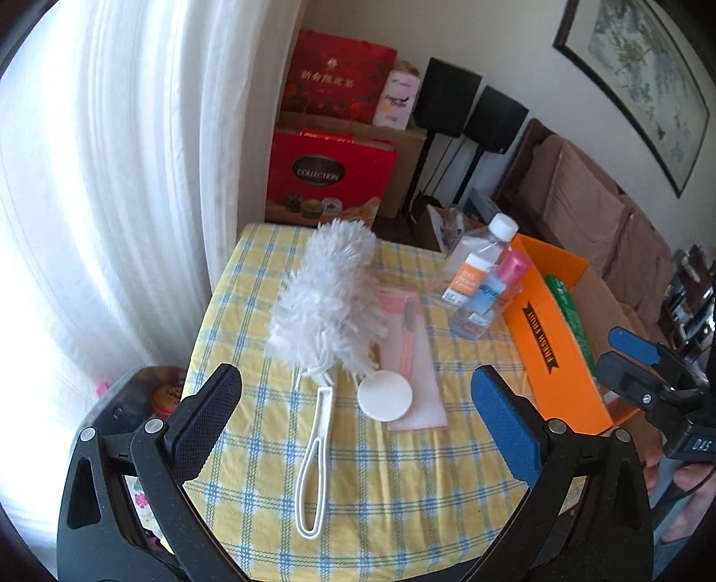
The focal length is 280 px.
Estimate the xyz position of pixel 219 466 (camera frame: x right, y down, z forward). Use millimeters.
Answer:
(-107, 139, 165)

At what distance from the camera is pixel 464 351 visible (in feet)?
0.99

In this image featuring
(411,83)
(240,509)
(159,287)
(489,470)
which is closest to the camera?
(240,509)

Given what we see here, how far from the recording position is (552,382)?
0.25 meters

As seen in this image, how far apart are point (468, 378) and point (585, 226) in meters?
1.03

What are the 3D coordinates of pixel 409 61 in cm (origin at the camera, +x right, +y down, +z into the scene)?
(18.6, -78.4, 70.3)

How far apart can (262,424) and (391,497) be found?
12.3cm

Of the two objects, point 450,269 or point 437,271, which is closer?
point 450,269

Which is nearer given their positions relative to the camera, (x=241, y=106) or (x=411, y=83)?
(x=241, y=106)

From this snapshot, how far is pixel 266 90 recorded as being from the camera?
1.083ft

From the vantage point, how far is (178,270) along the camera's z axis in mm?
353

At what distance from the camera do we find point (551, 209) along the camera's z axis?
0.83 metres

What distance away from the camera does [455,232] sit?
74.8cm

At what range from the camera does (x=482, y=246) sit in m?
0.27

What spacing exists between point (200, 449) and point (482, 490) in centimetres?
25.0

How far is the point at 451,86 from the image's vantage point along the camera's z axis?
0.58 m

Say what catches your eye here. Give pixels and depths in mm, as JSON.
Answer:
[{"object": "orange cardboard box", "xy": [553, 354], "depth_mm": 256}, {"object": "yellow checked tablecloth", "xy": [381, 493], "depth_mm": 179}]

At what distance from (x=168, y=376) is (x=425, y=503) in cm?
45.5
